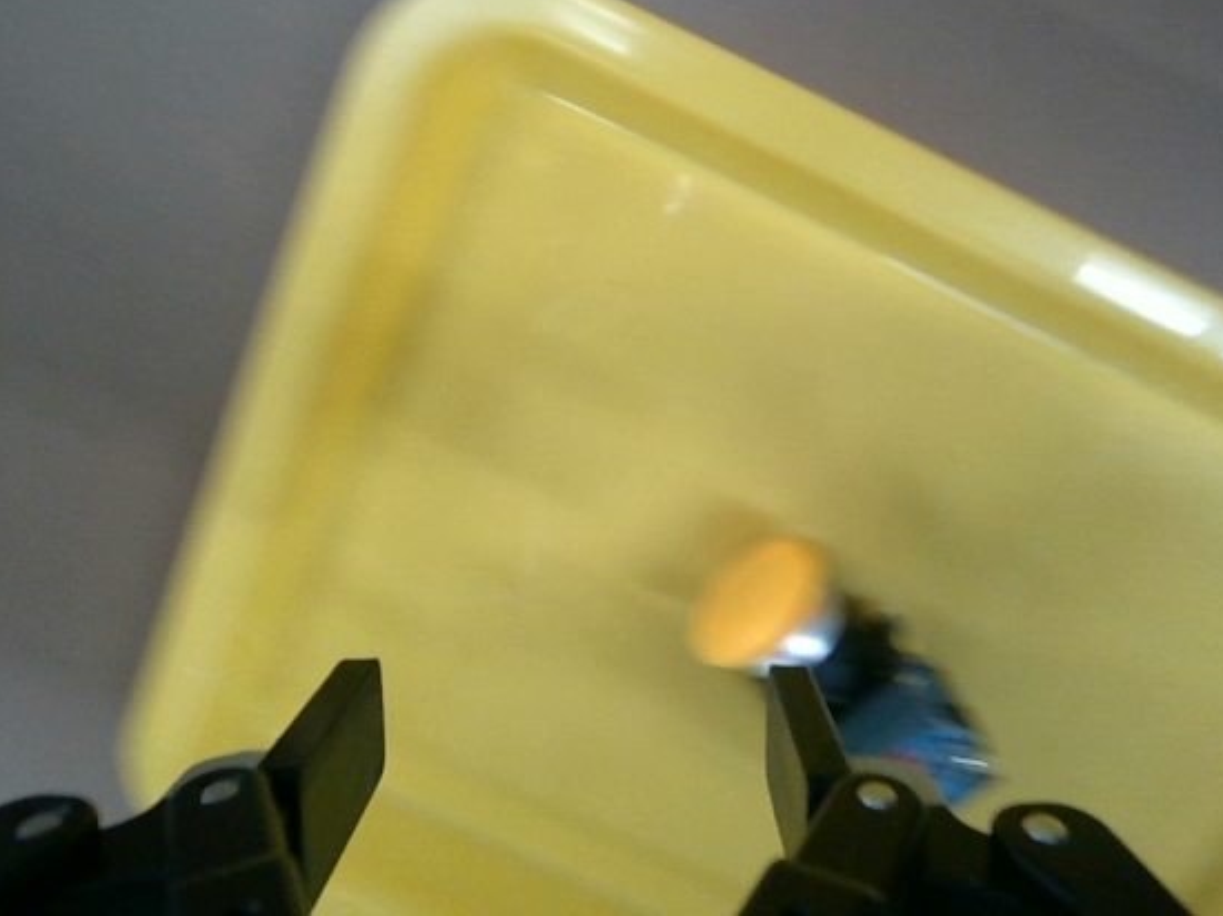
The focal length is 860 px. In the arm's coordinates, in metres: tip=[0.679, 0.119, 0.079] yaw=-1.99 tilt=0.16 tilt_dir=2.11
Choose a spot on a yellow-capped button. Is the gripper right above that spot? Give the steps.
Yellow-capped button: at (810, 639)
Spot straight below the gripper: (622, 529)
Gap right in the picture ~ 0.050 m
Gap up in the picture ~ -0.015 m
Picture right, in the arm's axes = (cos(yaw), sin(yaw)) = (cos(-1.99), sin(-1.99)) = (-0.407, -0.913)
Picture up, in the arm's axes = (-sin(yaw), cos(yaw)) = (0.913, -0.407)
Move = gap right * picture right + gap up * picture up = 0.050 * (-0.407, -0.913) + (-0.015) * (0.913, -0.407) = (-0.034, -0.040) m
Target = tip + move = (0.679, 0.119) + (-0.034, -0.040) = (0.645, 0.079) m
Length of the move = sqrt((-0.034)**2 + (-0.040)**2) = 0.052 m
Lined up (within 0.02 m)? 0.052 >= 0.02, so no
